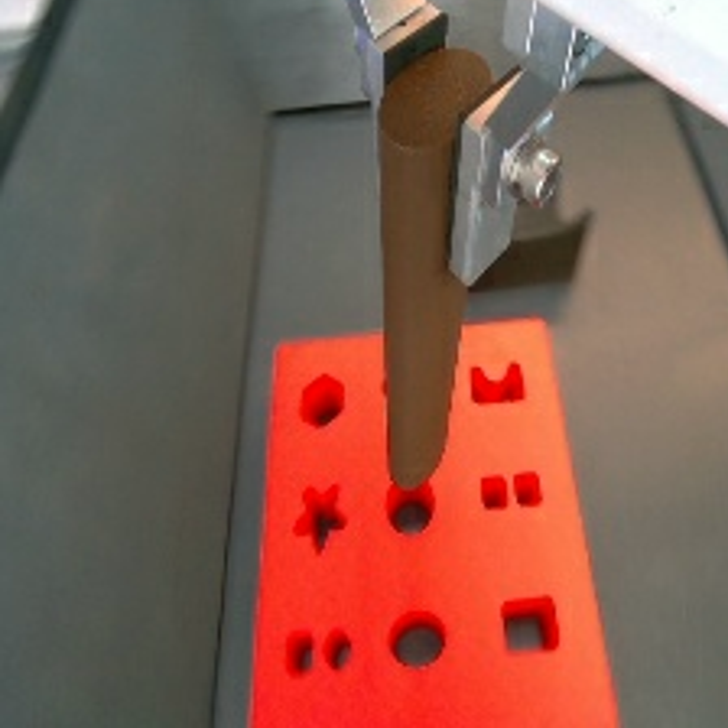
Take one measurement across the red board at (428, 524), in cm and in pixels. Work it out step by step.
Physical size ≈ 22.3 cm
Opposite edges: (264, 524), (580, 524)
Size in pixels = 580 − 264 = 316 px
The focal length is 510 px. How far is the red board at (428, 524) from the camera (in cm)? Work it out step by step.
Distance from the camera = focal length × physical size ÷ size in pixels = 510 × 22.3 ÷ 316 = 36.0 cm
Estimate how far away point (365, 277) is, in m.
0.521
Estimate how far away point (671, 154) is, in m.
0.581
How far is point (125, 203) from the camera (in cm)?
43.2
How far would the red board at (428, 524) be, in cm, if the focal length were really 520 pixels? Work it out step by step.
Distance from the camera = focal length × physical size ÷ size in pixels = 520 × 22.3 ÷ 316 = 36.7 cm
